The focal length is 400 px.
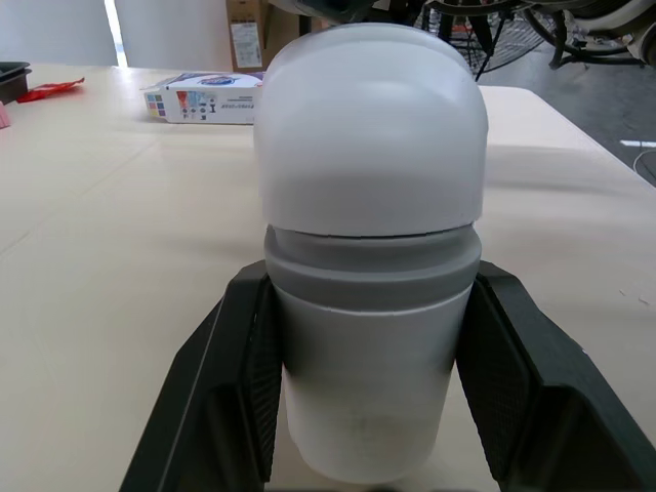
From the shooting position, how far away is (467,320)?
0.264ft

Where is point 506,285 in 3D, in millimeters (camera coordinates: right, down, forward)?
(33, 7, 74)

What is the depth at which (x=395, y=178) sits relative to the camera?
0.062m

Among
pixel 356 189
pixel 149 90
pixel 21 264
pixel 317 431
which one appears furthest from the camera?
pixel 149 90

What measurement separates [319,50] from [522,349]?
2.32 inches

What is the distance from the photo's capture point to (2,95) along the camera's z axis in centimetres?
41.7

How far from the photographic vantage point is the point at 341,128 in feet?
0.203

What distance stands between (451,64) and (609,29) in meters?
0.247

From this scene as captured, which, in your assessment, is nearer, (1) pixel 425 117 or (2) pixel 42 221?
(1) pixel 425 117

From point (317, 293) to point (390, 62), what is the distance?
4.0 cm

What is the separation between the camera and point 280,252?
2.83 inches

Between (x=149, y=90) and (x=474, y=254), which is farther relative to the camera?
(x=149, y=90)

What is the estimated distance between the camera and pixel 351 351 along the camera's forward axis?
0.236ft

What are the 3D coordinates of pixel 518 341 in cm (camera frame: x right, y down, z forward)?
(2.9, 1.5, 6.3)

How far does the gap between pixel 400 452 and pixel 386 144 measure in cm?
6.7

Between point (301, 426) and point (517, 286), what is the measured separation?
5.6cm

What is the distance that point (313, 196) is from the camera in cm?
6.4

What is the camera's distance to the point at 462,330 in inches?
3.28

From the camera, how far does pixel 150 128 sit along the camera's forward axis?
14.61 inches

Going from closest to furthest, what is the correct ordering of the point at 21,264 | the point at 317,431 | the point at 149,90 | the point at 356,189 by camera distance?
the point at 356,189 → the point at 317,431 → the point at 21,264 → the point at 149,90

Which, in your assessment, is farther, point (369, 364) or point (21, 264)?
point (21, 264)

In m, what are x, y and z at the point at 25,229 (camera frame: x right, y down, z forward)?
(-0.172, -0.009, 0.223)
